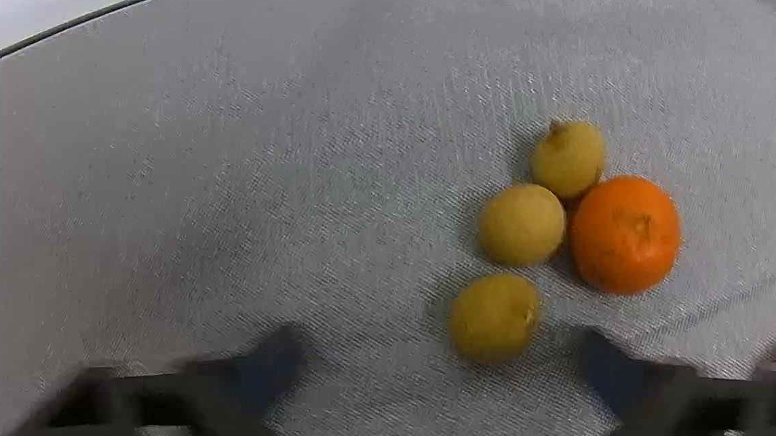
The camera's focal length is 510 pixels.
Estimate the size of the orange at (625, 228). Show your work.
Actual size ≈ 3.8 cm
Edges: (625, 175), (625, 295)
Size in the image = 295 − 175 = 120 px
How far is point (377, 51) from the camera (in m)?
0.19
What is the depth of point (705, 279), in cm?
16.1
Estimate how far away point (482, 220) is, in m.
0.16
